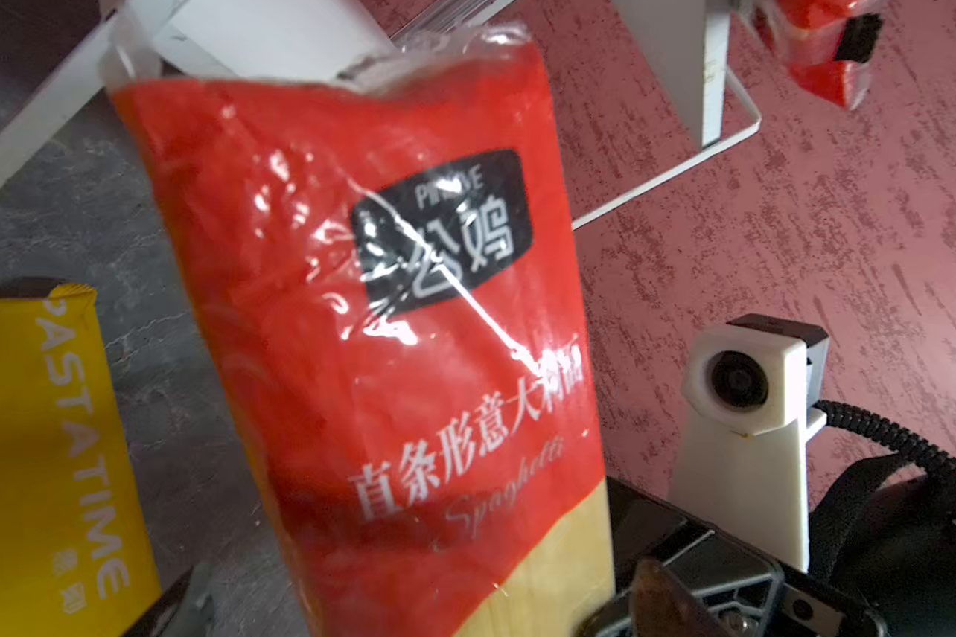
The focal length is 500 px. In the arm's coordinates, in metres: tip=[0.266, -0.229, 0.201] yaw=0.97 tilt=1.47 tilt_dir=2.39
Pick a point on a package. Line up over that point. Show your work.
Package: pixel (371, 219)
Spot straight below the gripper: (389, 600)
Error right in the picture ~ -0.053 m
Error up in the picture ~ 0.029 m
Picture right, in the arm's axes = (cos(yaw), sin(yaw)) = (cos(0.97), sin(0.97)) = (0.565, 0.825)
Picture up, in the arm's axes = (-sin(yaw), cos(yaw)) = (-0.825, 0.565)
Move = error right * picture right + error up * picture up = -0.053 * (0.565, 0.825) + 0.029 * (-0.825, 0.565) = (-0.054, -0.027) m
Goal = tip + move = (0.266, -0.229) + (-0.054, -0.027) = (0.212, -0.256) m
Length of the move = sqrt((-0.054)**2 + (-0.027)**2) = 0.060 m
Already lined up (within 0.02 m)? 0.060 >= 0.02, so no
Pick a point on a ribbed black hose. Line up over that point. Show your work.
Ribbed black hose: pixel (927, 455)
Spot straight below the gripper: (389, 600)
Error right in the picture ~ 0.178 m
Error up in the picture ~ 0.082 m
Picture right, in the arm's axes = (cos(yaw), sin(yaw)) = (cos(0.97), sin(0.97)) = (0.565, 0.825)
Picture up, in the arm's axes = (-sin(yaw), cos(yaw)) = (-0.825, 0.565)
Move = error right * picture right + error up * picture up = 0.178 * (0.565, 0.825) + 0.082 * (-0.825, 0.565) = (0.033, 0.193) m
Goal = tip + move = (0.266, -0.229) + (0.033, 0.193) = (0.299, -0.036) m
Length of the move = sqrt(0.033**2 + 0.193**2) = 0.196 m
Already lined up (within 0.02 m)? 0.196 >= 0.02, so no
